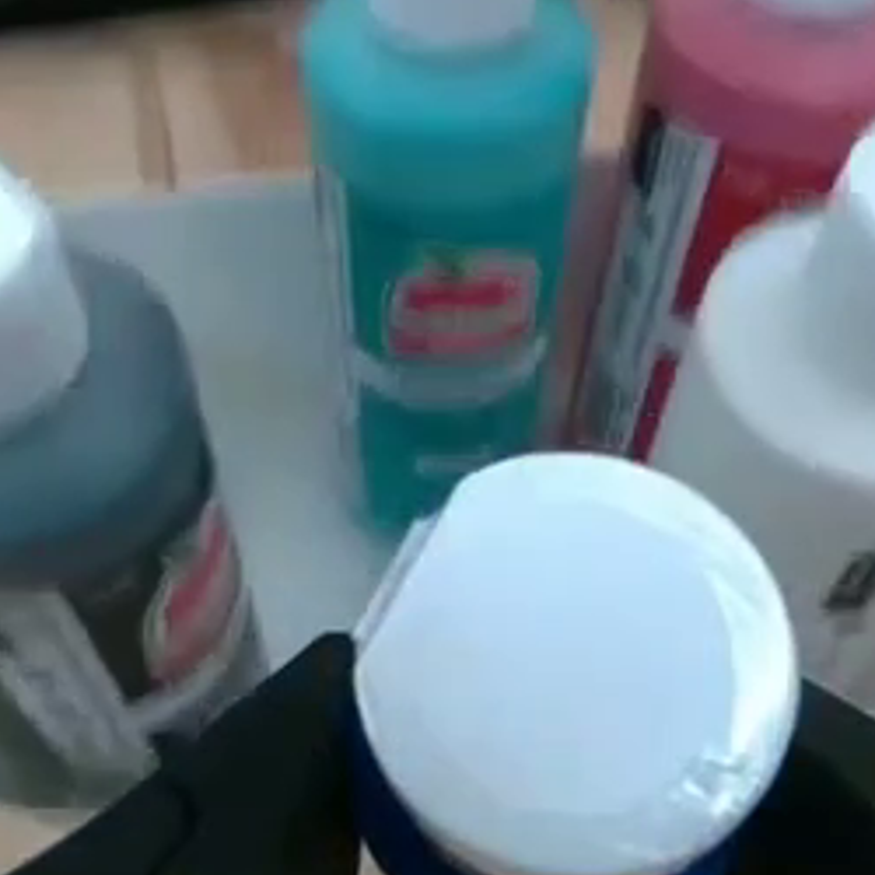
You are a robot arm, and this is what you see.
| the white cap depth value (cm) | 6.8 |
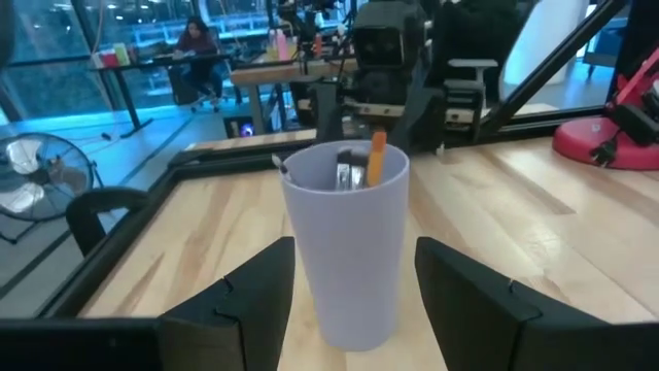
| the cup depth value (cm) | 18.3 |
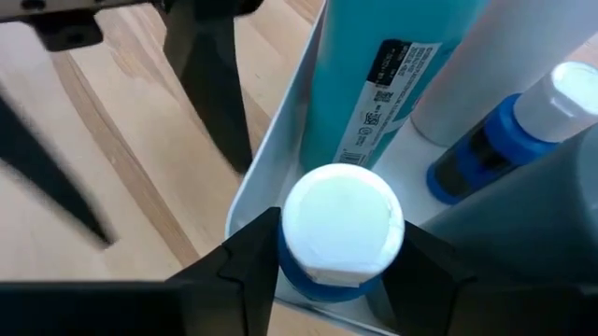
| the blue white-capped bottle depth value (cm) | 6.6 |
